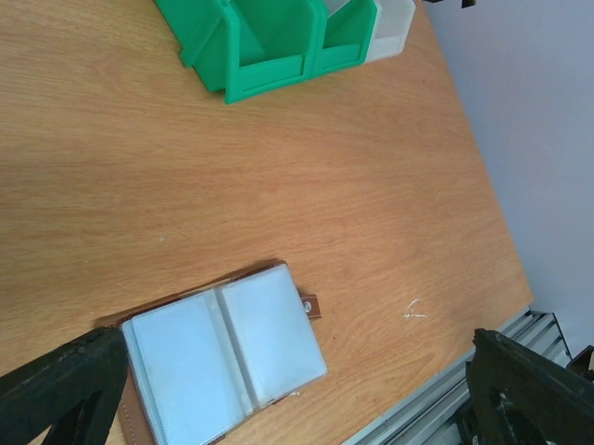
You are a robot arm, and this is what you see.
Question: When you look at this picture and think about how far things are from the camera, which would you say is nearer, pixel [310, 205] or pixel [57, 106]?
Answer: The nearer one is pixel [57, 106].

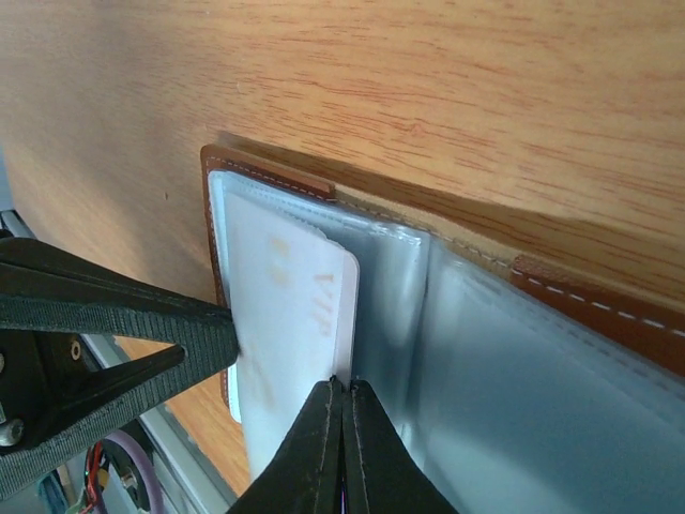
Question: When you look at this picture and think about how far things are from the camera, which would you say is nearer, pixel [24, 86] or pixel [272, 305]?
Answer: The nearer one is pixel [272, 305].

